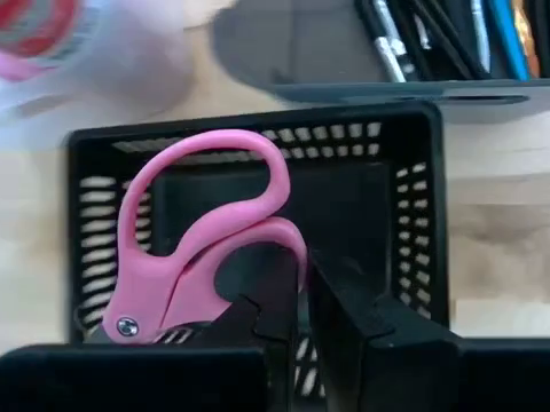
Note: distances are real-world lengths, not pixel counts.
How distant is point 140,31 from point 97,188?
0.07 metres

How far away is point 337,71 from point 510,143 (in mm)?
88

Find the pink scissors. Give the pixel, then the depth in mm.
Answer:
(201, 245), 103 mm

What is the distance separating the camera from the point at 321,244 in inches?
7.51

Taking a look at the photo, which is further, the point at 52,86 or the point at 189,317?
the point at 52,86

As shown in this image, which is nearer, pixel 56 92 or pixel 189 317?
pixel 189 317

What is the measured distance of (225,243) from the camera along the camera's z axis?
104mm

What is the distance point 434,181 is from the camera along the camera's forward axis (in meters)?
0.13

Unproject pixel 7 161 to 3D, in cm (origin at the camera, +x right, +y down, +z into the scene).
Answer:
(-18.1, -3.0, 25.0)

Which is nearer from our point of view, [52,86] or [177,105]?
[52,86]

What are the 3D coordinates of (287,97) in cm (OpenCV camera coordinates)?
(0.6, -5.5, 19.1)

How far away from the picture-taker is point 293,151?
0.580 feet

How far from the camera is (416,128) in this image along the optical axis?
142 millimetres

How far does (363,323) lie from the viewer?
64mm

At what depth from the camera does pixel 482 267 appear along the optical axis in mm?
173

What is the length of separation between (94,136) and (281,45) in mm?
104

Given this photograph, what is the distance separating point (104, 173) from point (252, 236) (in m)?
0.11

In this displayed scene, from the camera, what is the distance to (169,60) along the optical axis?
182mm
